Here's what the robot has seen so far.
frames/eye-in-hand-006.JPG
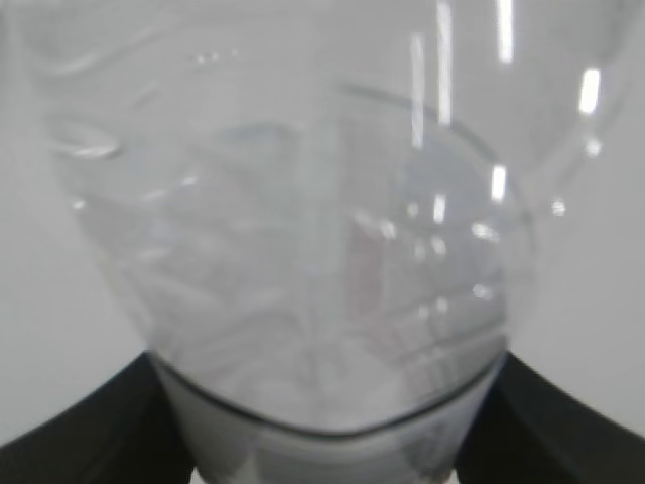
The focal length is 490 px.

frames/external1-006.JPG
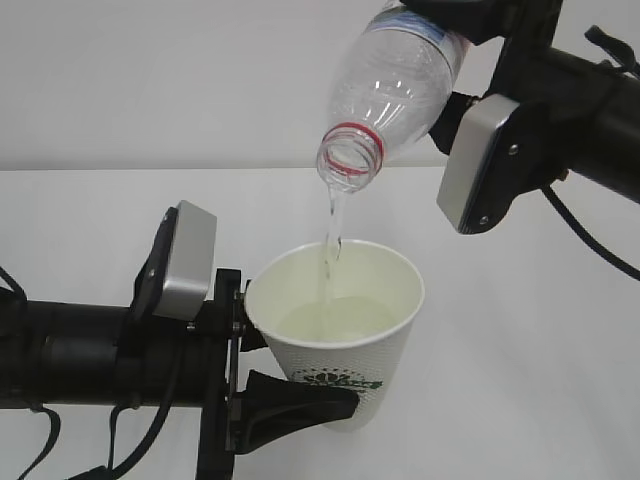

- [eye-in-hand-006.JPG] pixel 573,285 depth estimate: 27 centimeters
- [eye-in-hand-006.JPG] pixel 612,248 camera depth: 27 centimeters
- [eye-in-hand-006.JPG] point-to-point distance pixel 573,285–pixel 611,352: 4 centimeters
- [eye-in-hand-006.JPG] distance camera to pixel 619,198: 27 centimeters
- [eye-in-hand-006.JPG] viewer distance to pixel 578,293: 27 centimeters
